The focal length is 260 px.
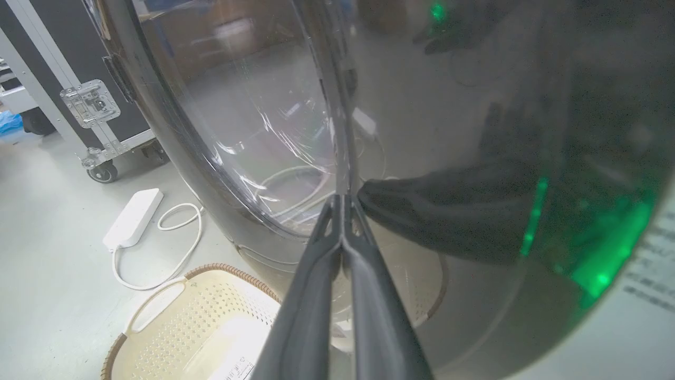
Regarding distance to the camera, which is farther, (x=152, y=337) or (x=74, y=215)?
(x=74, y=215)

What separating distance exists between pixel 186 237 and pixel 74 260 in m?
0.348

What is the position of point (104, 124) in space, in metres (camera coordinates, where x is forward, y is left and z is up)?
(0.848, 0.784, 0.214)

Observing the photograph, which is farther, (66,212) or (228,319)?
(66,212)

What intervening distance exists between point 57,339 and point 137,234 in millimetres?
301

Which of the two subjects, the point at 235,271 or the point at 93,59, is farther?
the point at 93,59

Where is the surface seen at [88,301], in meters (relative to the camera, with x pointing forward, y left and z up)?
(0.620, 0.620, -0.286)

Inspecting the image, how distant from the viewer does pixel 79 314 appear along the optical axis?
59.5 centimetres

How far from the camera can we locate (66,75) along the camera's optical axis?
2.396 ft

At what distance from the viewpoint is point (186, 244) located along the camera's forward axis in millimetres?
727

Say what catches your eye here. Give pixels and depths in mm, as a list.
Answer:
- black wheeled flight case [90, 100]: 796 mm

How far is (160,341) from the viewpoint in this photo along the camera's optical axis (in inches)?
17.19

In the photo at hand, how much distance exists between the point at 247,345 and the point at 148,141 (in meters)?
0.883

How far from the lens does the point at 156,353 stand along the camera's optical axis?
1.417 ft

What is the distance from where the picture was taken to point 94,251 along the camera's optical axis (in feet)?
2.470

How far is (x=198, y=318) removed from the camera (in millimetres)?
495

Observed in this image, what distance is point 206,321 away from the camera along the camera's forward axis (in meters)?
0.509

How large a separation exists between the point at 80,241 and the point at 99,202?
202 mm
